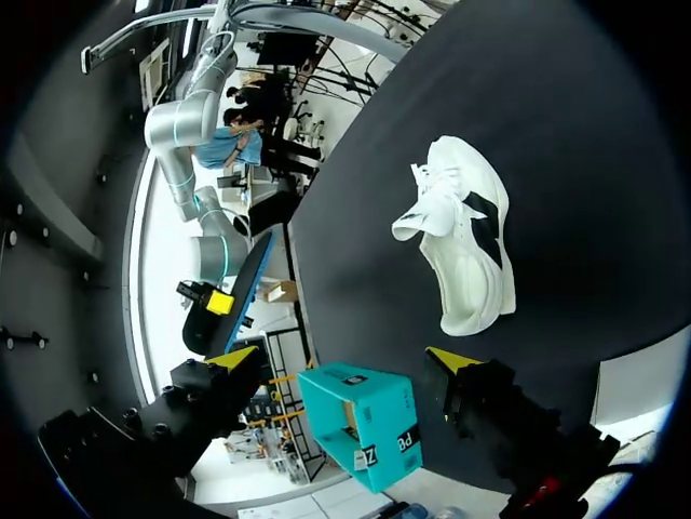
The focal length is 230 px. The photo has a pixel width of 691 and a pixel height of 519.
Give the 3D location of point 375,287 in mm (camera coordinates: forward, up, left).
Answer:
(555, -54, -78)

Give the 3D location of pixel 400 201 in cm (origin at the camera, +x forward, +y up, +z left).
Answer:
(45.4, 13.2, -11.8)

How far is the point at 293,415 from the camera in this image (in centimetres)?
229.6

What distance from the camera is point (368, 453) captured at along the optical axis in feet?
1.160

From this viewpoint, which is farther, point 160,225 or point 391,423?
point 160,225

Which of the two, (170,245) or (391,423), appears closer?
(391,423)

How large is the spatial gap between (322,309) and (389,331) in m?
0.386

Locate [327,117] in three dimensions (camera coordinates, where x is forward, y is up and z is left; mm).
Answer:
(2308, 1756, 189)

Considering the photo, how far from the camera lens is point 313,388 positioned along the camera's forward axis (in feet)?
2.381

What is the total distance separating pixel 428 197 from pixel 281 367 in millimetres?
3293

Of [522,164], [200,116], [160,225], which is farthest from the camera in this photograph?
[160,225]

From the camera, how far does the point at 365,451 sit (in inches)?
13.91

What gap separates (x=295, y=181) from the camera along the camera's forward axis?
7.593ft

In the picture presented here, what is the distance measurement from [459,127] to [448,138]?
2.40 inches

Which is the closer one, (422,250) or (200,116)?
(422,250)

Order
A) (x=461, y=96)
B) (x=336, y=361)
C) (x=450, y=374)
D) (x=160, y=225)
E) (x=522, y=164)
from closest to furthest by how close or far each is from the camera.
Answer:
(x=450, y=374), (x=522, y=164), (x=461, y=96), (x=336, y=361), (x=160, y=225)

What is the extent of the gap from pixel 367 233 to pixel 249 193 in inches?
108.76

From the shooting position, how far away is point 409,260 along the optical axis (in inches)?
17.52

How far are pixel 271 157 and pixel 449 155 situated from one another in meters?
2.555

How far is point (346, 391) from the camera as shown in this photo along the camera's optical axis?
452 millimetres

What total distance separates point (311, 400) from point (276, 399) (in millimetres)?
2132

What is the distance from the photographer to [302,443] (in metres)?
2.755

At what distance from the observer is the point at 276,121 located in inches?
110.42
